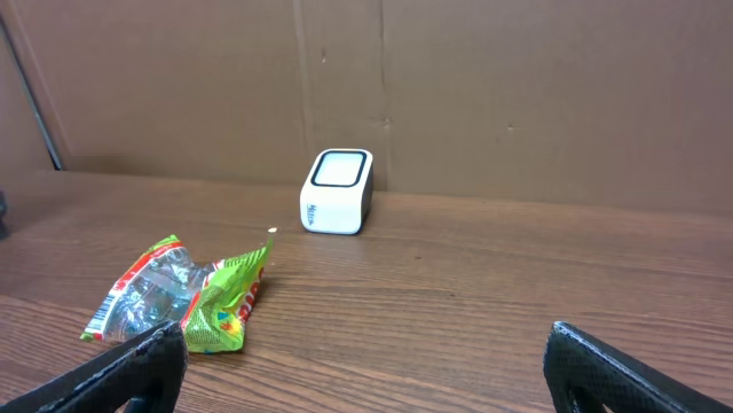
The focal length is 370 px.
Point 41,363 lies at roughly 34.2 centimetres from the camera.
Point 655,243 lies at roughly 46.4 centimetres from the camera.
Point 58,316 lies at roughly 40.0 centimetres from the camera.
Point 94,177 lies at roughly 83.2 centimetres from the camera.
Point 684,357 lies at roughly 30.8 centimetres from the camera.
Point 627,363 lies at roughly 6.9 centimetres from the camera.
